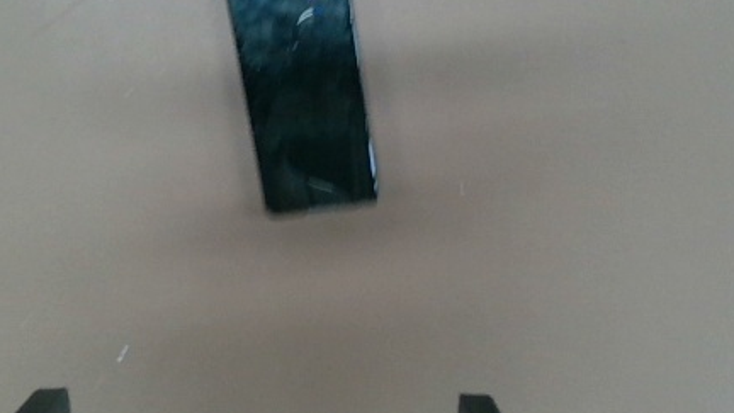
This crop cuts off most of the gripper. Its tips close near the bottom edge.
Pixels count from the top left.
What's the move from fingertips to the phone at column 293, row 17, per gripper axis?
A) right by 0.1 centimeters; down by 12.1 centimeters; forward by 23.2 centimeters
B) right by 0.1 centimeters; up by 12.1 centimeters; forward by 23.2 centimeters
B)
